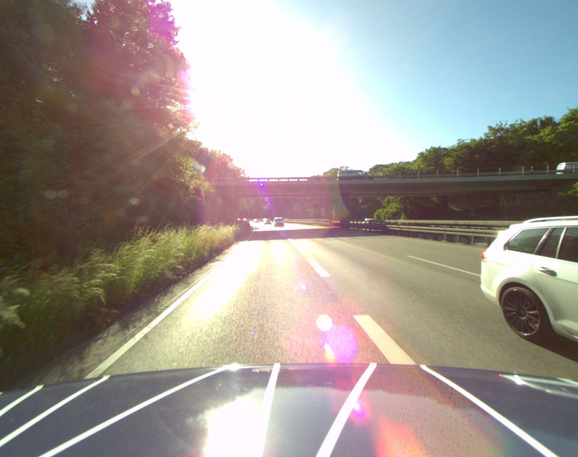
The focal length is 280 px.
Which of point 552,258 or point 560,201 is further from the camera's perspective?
point 560,201

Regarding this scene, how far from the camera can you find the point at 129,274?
5148 mm

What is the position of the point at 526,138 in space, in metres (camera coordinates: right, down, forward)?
(39.42, -14.95, 48.87)

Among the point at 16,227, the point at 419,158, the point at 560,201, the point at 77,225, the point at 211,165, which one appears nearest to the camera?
the point at 16,227

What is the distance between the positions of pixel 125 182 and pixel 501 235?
459 inches

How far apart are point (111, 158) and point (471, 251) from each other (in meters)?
12.2

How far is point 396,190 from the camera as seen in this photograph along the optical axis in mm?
37619

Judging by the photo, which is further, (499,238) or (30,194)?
(30,194)

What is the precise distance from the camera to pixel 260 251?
1476 cm

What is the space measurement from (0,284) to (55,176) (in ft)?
11.8

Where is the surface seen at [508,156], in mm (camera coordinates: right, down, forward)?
(36101, -11952, 48319)

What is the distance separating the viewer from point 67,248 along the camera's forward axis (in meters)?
8.09

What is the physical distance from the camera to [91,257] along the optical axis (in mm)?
8926

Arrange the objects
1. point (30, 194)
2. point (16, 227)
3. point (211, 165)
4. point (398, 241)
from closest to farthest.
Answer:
1. point (16, 227)
2. point (30, 194)
3. point (398, 241)
4. point (211, 165)

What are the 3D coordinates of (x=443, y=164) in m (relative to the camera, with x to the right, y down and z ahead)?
(27.41, -11.47, 51.74)

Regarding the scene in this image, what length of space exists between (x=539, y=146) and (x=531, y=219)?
26709mm

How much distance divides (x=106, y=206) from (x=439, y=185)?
37.0 metres

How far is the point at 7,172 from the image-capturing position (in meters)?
6.42

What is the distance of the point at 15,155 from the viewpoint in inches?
271

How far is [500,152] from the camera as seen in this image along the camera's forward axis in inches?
1918

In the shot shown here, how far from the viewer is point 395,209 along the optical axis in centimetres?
5995

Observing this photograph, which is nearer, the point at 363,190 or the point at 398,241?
the point at 398,241

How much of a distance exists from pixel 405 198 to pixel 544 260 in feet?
177
